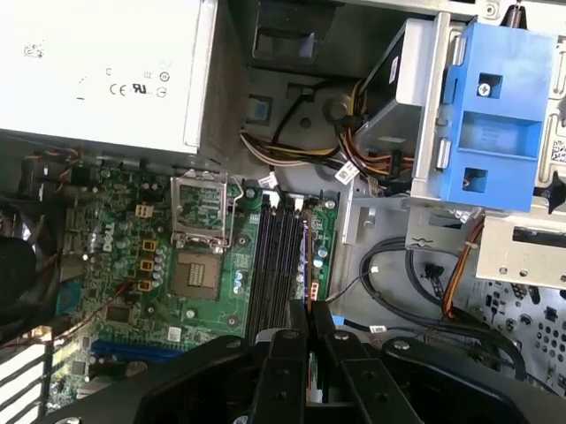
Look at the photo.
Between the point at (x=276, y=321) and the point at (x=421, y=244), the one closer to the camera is the point at (x=421, y=244).
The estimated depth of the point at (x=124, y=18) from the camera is 6.6 inches.
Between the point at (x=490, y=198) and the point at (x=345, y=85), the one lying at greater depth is the point at (x=345, y=85).
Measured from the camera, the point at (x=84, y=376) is 12.4 inches away.
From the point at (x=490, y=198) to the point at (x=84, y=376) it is 14.0 inches.
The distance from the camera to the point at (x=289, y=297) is 12.3 inches.
